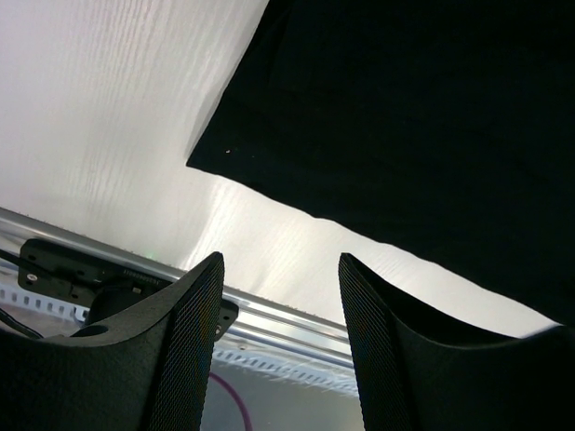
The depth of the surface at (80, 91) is 8.7 inches.
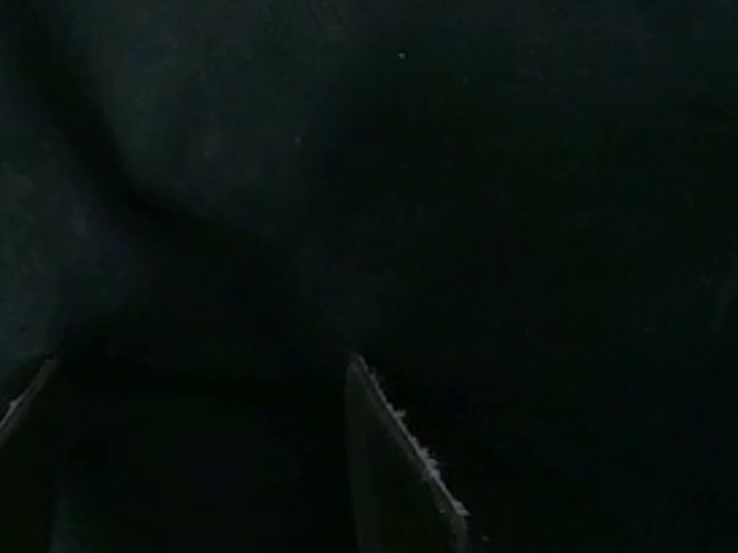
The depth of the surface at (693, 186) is 4.7 inches.
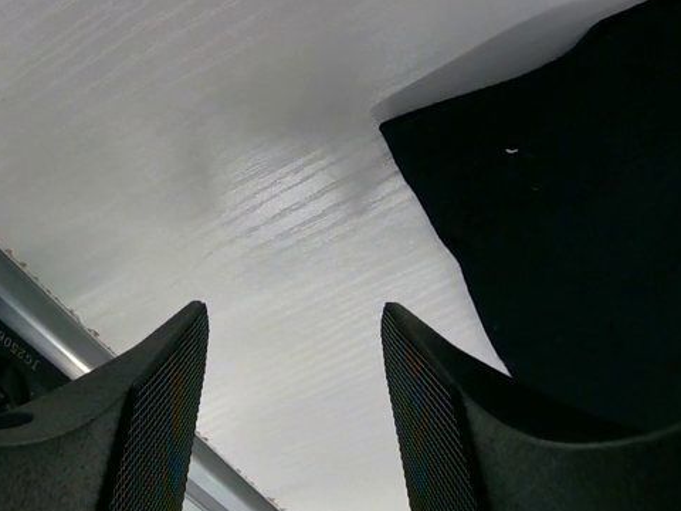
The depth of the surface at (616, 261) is 7.2 inches.
